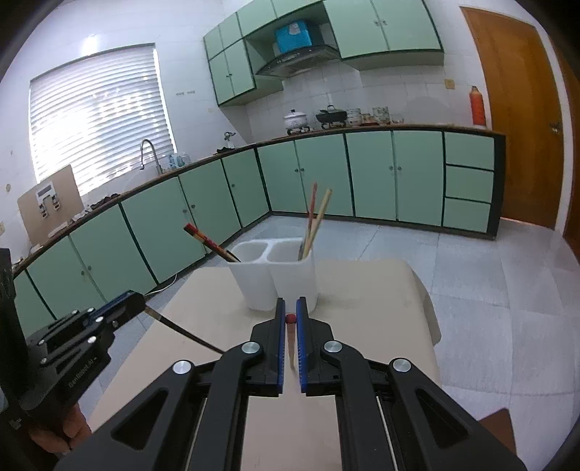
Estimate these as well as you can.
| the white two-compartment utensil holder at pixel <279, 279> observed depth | 36.3 centimeters |
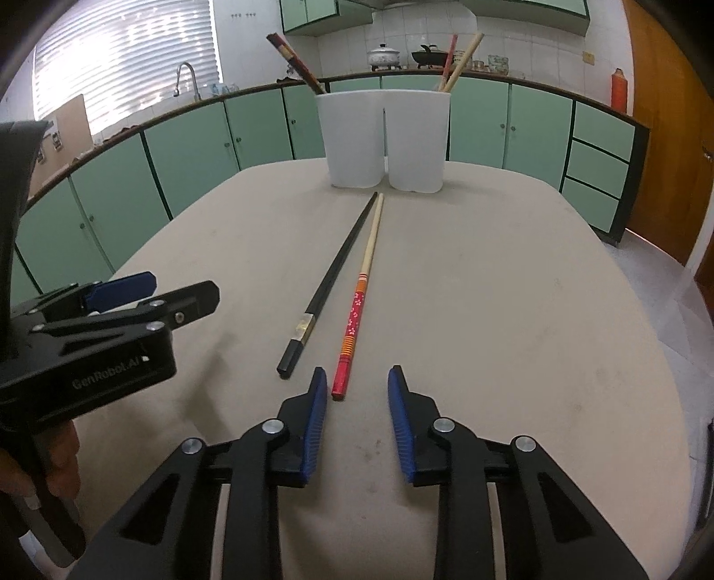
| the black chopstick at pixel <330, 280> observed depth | 18.4 centimeters |
